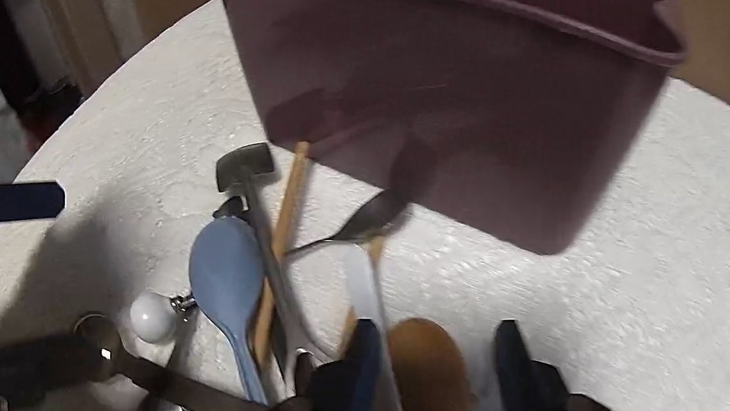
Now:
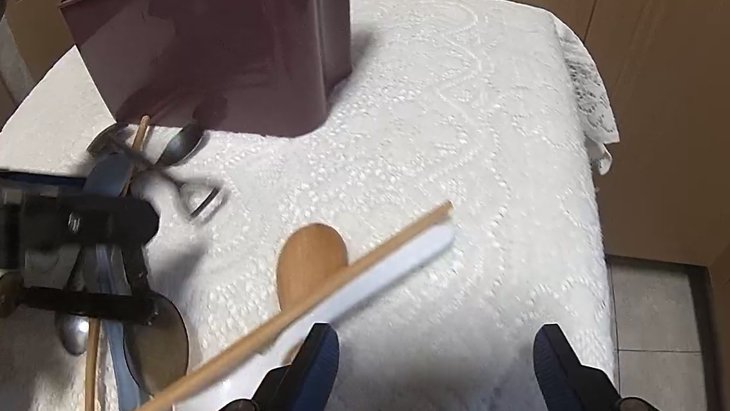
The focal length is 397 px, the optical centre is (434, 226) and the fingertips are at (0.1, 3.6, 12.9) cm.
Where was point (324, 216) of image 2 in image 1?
[583, 381]
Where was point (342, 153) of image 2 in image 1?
[599, 295]
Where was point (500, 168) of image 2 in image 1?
out of view
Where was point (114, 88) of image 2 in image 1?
[269, 90]
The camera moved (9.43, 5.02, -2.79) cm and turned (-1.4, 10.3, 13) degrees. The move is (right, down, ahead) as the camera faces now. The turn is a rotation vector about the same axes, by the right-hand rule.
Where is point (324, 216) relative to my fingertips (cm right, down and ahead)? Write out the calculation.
In image 1: (583, 381)
Lens distortion: too large to triangulate
Depth ≈ 17.7 cm
Right of the camera = (x - centre x) · depth / focal length = (324 - 434) · 17.7 / 397 = -4.9 cm
Down from the camera = (y - centre y) · depth / focal length = (216 - 226) · 17.7 / 397 = -0.4 cm
Offset = (right, down, depth) - fingertips = (-4.9, -0.4, 17.7) - (0.1, 3.6, 12.9) = (-5.0, -4.0, 4.8) cm
Between the fingers? no
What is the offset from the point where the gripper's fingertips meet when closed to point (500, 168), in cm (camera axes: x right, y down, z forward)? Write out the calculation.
In image 1: out of view, so can't triangulate
Depth ≈ 19.9 cm
Right of the camera = (x - centre x) · depth / focal length = (500 - 434) · 19.9 / 397 = 3.3 cm
Down from the camera = (y - centre y) · depth / focal length = (168 - 226) · 19.9 / 397 = -2.9 cm
Offset = (right, down, depth) - fingertips = (3.3, -2.9, 19.9) - (0.1, 3.6, 12.9) = (3.2, -6.5, 7.0) cm
Between the fingers? no
